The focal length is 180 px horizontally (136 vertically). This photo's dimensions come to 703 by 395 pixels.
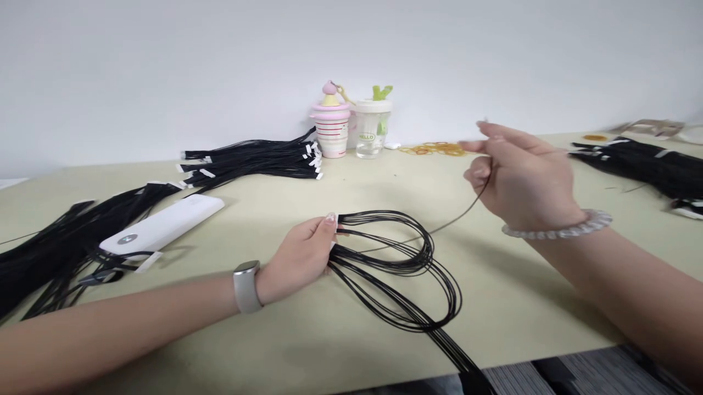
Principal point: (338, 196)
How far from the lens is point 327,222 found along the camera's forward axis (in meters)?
0.206

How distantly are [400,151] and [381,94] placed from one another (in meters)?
0.215

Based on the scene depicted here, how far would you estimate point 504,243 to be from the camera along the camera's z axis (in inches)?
10.02

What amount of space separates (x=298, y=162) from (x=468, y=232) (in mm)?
400

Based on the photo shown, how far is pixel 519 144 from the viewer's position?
0.562 ft

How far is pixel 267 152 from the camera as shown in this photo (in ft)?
1.613

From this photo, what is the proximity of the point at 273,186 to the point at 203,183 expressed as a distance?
0.167 m

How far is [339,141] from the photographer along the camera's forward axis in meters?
0.484

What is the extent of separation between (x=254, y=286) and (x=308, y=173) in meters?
0.328

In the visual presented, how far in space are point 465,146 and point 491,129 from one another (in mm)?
31

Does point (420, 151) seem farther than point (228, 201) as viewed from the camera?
Yes

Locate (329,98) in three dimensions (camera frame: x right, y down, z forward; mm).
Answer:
(-22, -303, 421)

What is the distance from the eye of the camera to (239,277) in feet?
0.537

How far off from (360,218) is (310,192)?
0.173 meters

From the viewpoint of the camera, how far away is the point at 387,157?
0.529 m

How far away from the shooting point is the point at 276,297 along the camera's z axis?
0.166 m

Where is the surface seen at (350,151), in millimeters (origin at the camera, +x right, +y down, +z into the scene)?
(34, -184, 555)

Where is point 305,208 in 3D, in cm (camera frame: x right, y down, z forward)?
(-6.1, 3.0, 32.6)

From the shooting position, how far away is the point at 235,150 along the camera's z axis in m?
0.506
